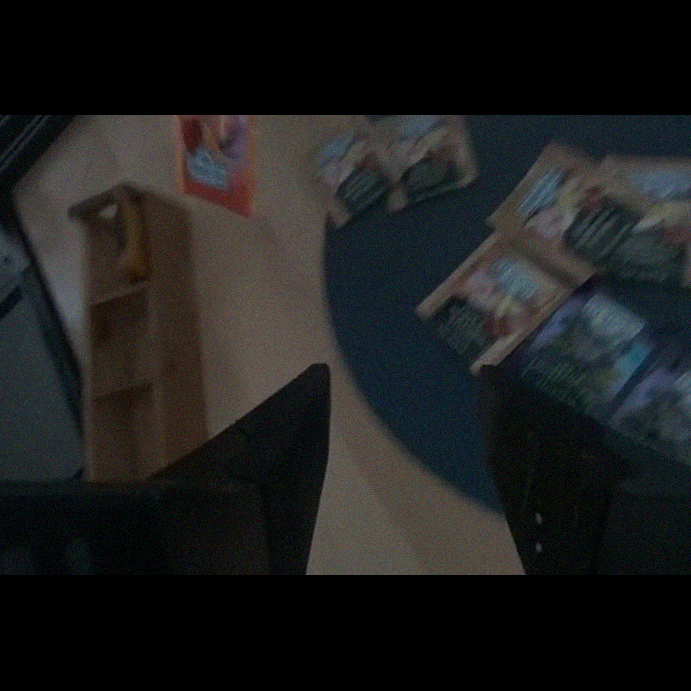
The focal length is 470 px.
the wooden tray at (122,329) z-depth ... 16.0 in
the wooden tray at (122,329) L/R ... Left
